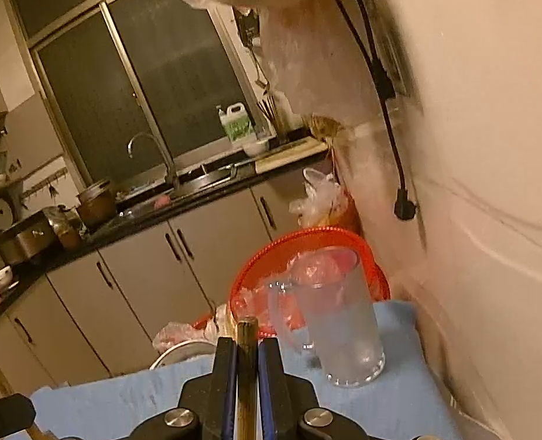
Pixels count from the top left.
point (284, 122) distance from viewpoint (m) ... 1.84
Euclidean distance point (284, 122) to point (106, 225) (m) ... 1.06
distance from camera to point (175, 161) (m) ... 1.98
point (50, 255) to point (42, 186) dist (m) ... 0.62
